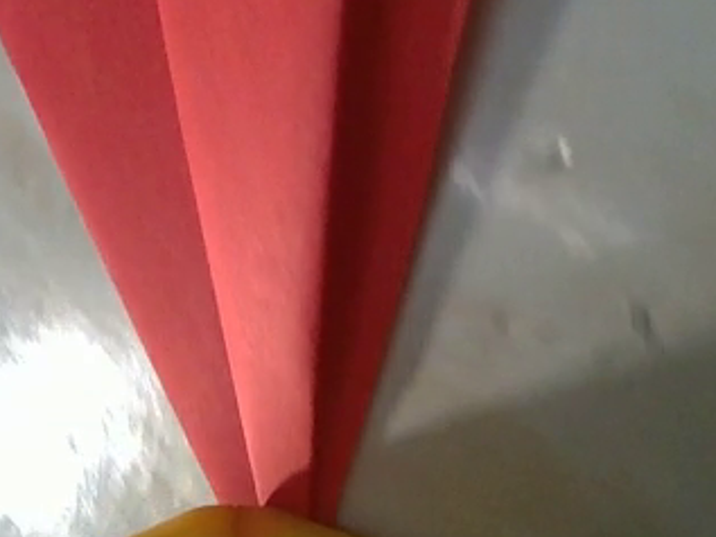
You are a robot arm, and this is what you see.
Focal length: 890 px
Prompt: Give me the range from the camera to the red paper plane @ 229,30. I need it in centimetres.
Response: 7.4cm

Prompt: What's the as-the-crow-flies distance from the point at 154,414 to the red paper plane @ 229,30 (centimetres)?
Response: 4.8cm

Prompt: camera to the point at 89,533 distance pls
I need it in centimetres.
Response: 11.9cm

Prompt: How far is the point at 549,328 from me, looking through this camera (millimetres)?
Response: 67mm

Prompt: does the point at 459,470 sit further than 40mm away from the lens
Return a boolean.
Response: true

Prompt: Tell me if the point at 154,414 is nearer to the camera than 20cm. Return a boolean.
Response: true

